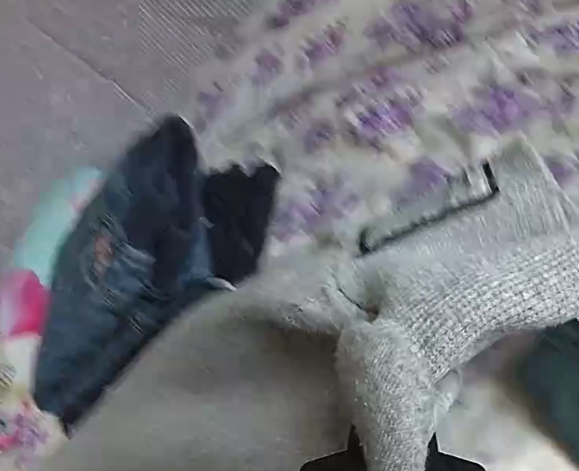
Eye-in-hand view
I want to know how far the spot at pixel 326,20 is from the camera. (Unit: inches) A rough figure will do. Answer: I'd say 18 inches.
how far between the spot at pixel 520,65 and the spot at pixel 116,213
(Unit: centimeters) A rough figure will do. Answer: The distance is about 29 centimeters.
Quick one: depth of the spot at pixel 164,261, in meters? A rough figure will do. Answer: 0.31 meters or so.
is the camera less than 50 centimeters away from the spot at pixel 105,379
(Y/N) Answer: Y
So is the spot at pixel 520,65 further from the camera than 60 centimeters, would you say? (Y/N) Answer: N
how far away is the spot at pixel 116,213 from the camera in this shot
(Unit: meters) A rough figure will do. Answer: I'd estimate 0.32 meters.
